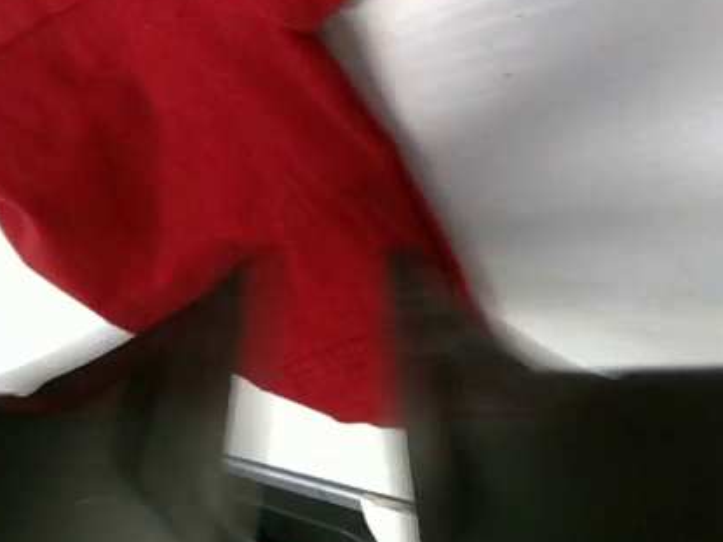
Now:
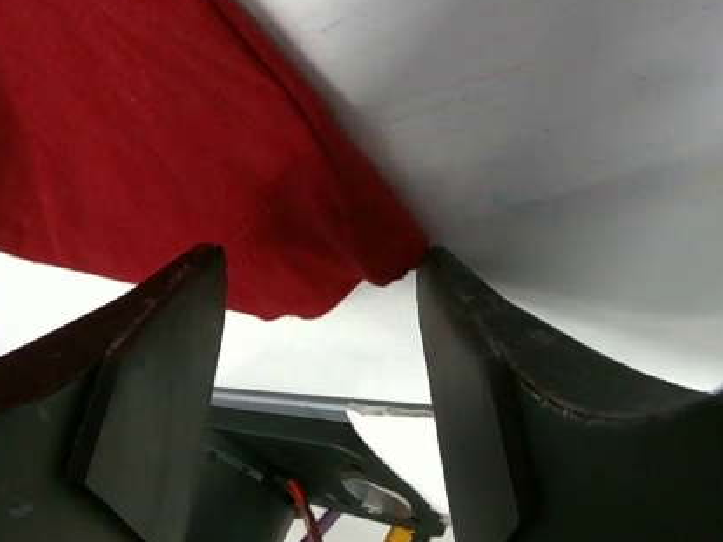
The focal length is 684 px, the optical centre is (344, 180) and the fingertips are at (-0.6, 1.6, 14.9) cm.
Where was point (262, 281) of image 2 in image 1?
[351, 391]
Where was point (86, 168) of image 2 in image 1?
[212, 266]
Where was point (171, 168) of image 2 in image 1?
[296, 284]
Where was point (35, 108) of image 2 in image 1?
[181, 211]
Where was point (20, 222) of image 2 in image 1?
[130, 297]
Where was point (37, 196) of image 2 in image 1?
[154, 279]
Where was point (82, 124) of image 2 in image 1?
[222, 233]
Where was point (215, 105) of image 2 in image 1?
[366, 252]
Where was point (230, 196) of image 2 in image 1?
[345, 318]
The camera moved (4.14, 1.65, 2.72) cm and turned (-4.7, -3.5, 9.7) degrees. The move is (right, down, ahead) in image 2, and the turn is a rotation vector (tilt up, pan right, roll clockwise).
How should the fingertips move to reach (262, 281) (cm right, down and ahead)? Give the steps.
Same point in image 1: (351, 391)
Lens distortion: small
Corrected for the turn = (351, 391) rotated by (4.7, 3.5, -9.7) degrees = (422, 324)
Shift in x = 422 - 262 = 160 px
Pixels from centre = 422 - 344 = 78 px
Depth = (focal length × move right - pixels from centre × move ahead) / shift = (684 × 4.14 - 78 × 2.72) / 160 = (2831.76 - 212.16) / 160 = 2619.6 / 160 = 16.4 cm
Right of the camera = (x - centre x) × depth / focal length = (262 - 344) × 16.4 / 684 = -2.0 cm
Down from the camera = (y - centre y) × depth / focal length = (281 - 180) × 16.4 / 684 = 2.4 cm
From the fingertips = (right, down, depth) - fingertips = (-2.0, 2.4, 16.4) - (-0.6, 1.6, 14.9) = (-1.4, 0.8, 1.5) cm
Is that point where the fingertips would close? maybe
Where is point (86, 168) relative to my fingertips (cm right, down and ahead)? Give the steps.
Same point in image 1: (212, 266)
Lens distortion: small
Corrected for the turn = (212, 266) rotated by (4.7, 3.5, -9.7) degrees = (267, 226)
Shift in x = 267 - 86 = 181 px
Pixels from centre = 267 - 344 = -77 px
Depth = (focal length × move right - pixels from centre × move ahead) / shift = (684 × 4.14 - (-77) × 2.72) / 181 = (2831.76 - (-209.44)) / 181 = 3041.2 / 181 = 16.8 cm
Right of the camera = (x - centre x) × depth / focal length = (86 - 344) × 16.8 / 684 = -6.3 cm
Down from the camera = (y - centre y) × depth / focal length = (168 - 180) × 16.8 / 684 = -0.3 cm
From the fingertips = (right, down, depth) - fingertips = (-6.3, -0.3, 16.8) - (-0.6, 1.6, 14.9) = (-5.7, -1.9, 1.9) cm
Is that point where the fingertips would close? no
